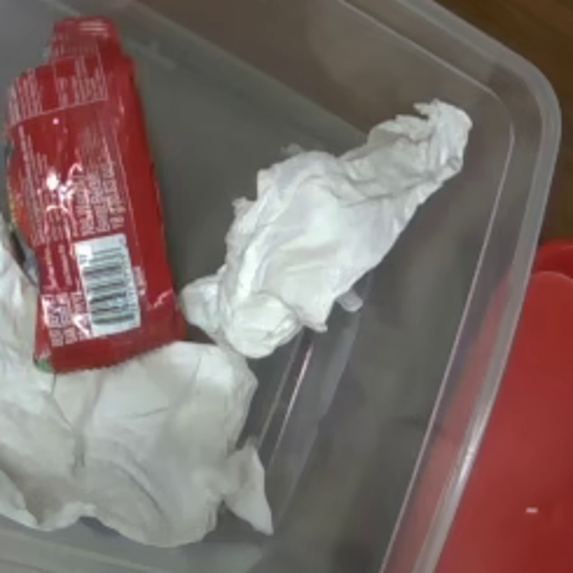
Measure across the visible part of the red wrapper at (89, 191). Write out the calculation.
Physical span ~ 4.7 cm
Endpoints: (13, 207), (153, 179)
Span in the image = sqrt((153 - 13)**2 + (207 - 179)**2) = 143 px
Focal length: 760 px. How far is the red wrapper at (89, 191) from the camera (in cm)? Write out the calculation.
Depth = focal length * physical span / span in the image = 760 * 4.7 / 143 = 25.0 cm
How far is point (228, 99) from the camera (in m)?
0.30
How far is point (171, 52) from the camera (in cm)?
29.5
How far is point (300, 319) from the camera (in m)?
0.28
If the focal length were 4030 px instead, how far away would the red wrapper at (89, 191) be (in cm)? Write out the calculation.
Depth = focal length * physical span / span in the image = 4030 * 4.7 / 143 = 132.5 cm
